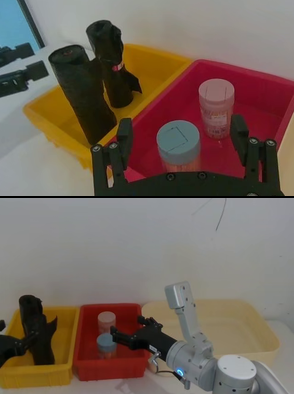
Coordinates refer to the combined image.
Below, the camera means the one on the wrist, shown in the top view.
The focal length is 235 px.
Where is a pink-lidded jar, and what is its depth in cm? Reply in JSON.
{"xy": [217, 104], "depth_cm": 31.1}
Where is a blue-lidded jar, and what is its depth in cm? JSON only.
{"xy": [178, 146], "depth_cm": 25.2}
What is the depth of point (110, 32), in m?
0.359
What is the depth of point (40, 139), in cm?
38.9
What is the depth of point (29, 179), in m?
0.336
